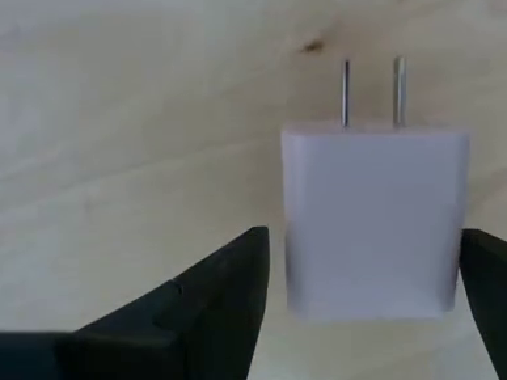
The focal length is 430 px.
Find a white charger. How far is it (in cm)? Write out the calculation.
Pixel: (375, 174)
Edges: (284, 191), (465, 186)
Span in pixels = √((465 − 284)² + (191 − 186)²) = 181 px
Actual span ≈ 3.8 cm
Depth = focal length × actual span / span in pixels = 430 × 3.8 / 181 = 9.0 cm
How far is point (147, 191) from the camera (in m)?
0.11
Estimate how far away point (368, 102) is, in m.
0.11
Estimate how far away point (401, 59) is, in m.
0.11
